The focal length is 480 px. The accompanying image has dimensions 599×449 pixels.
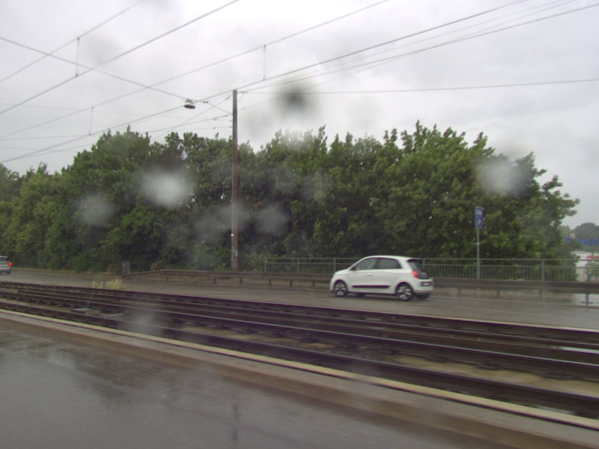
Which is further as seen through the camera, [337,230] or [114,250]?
[114,250]

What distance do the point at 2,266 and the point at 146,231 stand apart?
14.4m

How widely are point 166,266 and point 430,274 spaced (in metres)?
23.7

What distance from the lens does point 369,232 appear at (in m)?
29.7

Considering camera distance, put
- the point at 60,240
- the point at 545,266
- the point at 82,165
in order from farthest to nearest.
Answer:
1. the point at 60,240
2. the point at 82,165
3. the point at 545,266

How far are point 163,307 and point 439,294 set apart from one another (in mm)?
8992

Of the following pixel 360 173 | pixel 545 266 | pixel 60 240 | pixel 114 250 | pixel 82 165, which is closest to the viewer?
pixel 545 266

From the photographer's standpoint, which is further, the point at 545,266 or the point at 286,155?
the point at 286,155

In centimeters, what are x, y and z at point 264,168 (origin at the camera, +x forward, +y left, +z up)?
(3140, 232, 354)

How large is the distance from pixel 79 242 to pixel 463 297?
35162 millimetres

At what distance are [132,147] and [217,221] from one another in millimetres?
17761

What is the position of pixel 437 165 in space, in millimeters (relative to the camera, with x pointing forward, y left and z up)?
(25226, -6963, 2900)

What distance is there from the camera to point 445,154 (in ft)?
95.8

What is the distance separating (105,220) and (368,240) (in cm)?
2829

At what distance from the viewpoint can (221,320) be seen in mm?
31638

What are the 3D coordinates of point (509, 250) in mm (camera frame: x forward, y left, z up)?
(22714, -9491, -1179)

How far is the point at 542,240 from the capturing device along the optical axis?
23077 millimetres

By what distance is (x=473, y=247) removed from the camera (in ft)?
76.6

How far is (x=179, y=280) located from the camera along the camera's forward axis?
29.9 meters

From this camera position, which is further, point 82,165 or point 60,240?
point 60,240

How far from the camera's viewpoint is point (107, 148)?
140 feet

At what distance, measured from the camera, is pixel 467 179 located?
24851mm

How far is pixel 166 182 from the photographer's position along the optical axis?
36.9 meters
